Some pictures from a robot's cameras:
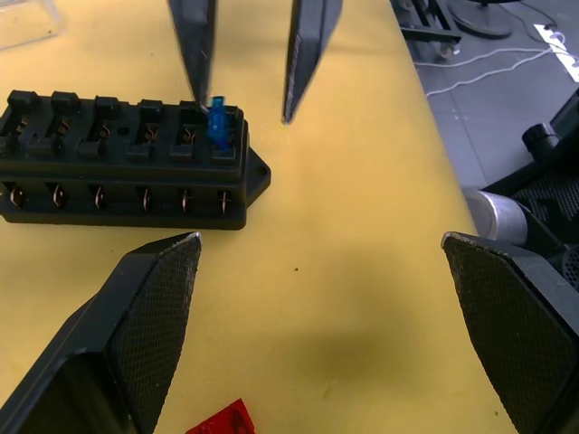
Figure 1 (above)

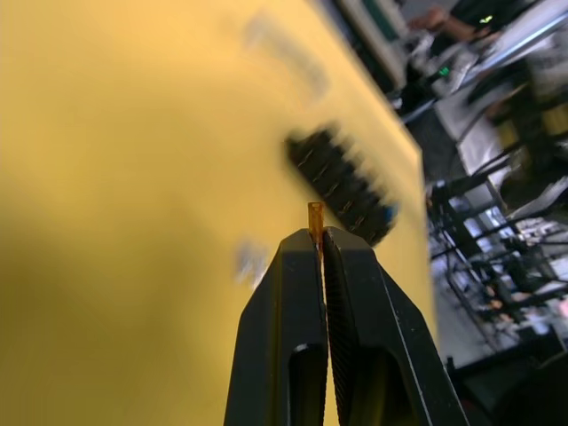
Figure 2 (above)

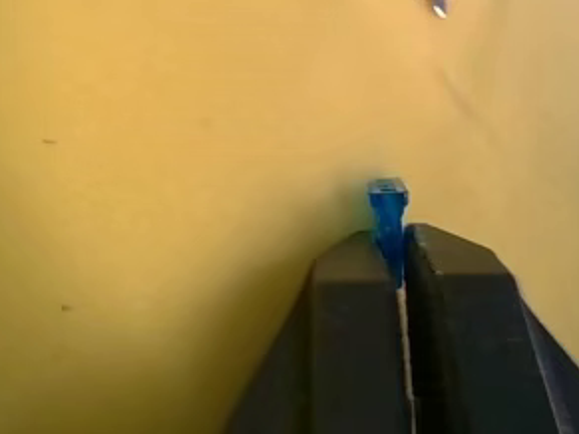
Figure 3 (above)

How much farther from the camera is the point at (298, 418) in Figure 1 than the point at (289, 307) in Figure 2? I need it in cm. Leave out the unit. 4.7
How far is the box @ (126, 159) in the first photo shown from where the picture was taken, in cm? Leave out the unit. 12.2
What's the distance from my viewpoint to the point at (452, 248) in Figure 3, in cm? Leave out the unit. 9.0
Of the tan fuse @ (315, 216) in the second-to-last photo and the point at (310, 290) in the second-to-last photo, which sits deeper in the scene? tan fuse @ (315, 216) in the second-to-last photo
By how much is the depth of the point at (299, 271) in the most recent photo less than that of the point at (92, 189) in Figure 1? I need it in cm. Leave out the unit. 3.9
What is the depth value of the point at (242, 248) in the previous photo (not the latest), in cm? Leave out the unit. 17.0
